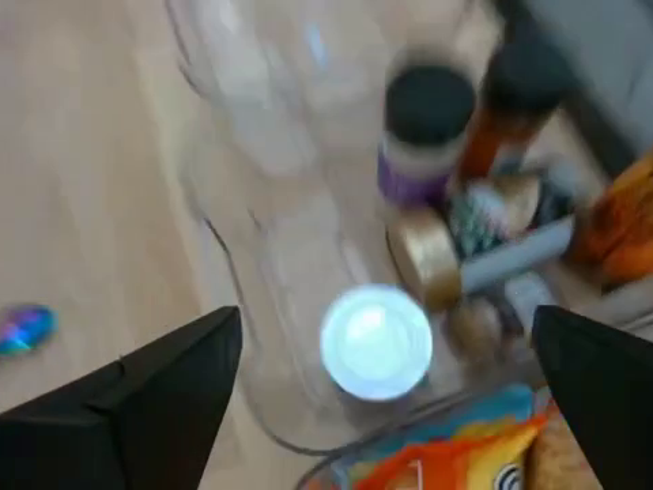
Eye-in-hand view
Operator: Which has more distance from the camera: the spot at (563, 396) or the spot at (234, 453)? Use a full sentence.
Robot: Of the spot at (234, 453) and the spot at (563, 396), the more distant from the viewpoint is the spot at (234, 453).
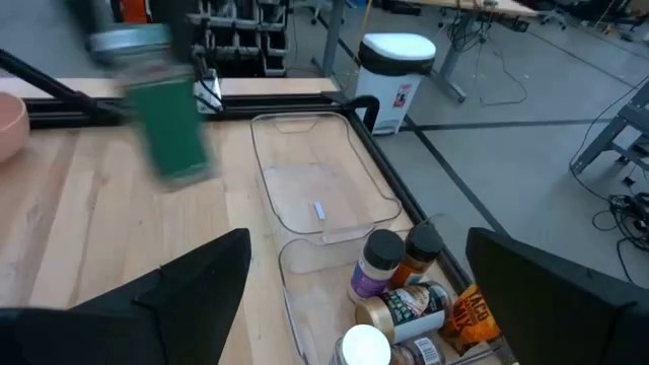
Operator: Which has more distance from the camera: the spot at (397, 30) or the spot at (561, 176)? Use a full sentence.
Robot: Of the spot at (561, 176) and the spot at (397, 30), the more distant from the viewpoint is the spot at (397, 30).
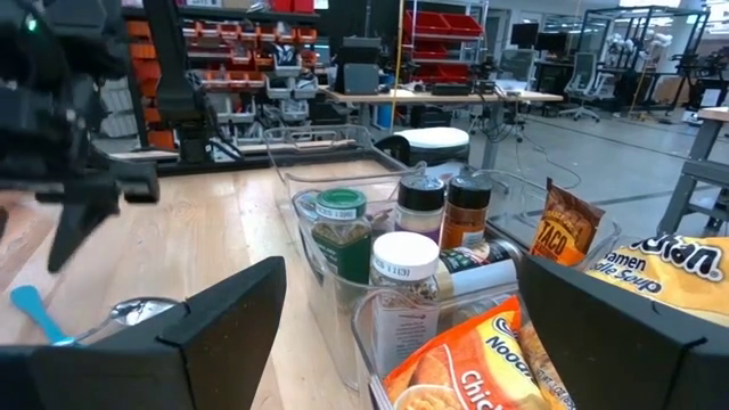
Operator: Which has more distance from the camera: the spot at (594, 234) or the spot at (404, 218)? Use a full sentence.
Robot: Of the spot at (404, 218) and the spot at (594, 234), the more distant from the viewpoint is the spot at (404, 218).
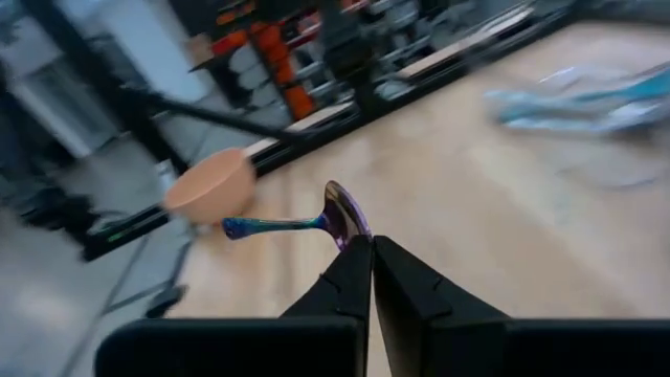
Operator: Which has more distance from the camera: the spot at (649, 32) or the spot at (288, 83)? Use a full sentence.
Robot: Of the spot at (288, 83) and the spot at (649, 32), the more distant from the viewpoint is the spot at (288, 83).
